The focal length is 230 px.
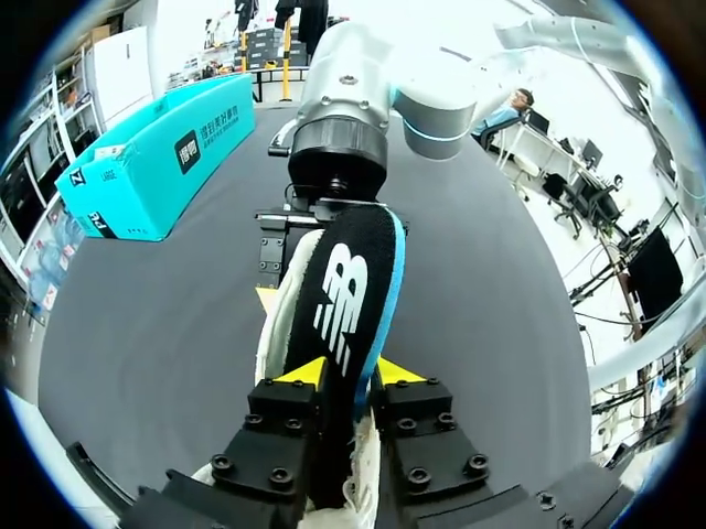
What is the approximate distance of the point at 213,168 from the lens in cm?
35.0

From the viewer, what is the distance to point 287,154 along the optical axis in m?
0.200

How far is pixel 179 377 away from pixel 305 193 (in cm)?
21.7

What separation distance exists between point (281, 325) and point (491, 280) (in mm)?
280

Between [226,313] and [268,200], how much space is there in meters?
0.181

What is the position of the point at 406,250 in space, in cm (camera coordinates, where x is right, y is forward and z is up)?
(7.1, 29.2, 2.5)

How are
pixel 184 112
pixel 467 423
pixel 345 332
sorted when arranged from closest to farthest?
pixel 345 332 → pixel 467 423 → pixel 184 112

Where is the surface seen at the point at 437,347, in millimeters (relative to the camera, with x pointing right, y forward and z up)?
(90, 222, -81)

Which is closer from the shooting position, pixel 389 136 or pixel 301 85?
pixel 389 136

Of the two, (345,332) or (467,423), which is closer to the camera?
(345,332)

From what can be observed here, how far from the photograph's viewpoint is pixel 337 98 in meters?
0.166

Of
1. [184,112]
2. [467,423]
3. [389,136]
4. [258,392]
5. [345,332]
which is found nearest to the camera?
[258,392]

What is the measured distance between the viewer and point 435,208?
0.352 m

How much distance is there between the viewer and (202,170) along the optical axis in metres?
0.315

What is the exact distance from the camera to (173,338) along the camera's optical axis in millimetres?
187

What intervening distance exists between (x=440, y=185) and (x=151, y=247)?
50.0 cm

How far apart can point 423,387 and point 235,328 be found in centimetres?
19.4

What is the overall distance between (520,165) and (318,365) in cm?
272.4

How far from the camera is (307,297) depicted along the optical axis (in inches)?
5.21

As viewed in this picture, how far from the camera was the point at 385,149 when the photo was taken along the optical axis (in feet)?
0.466

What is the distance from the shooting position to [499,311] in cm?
25.5

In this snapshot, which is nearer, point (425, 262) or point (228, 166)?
point (425, 262)

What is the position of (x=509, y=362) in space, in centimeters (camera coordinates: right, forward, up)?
(18.8, 21.6, -10.9)
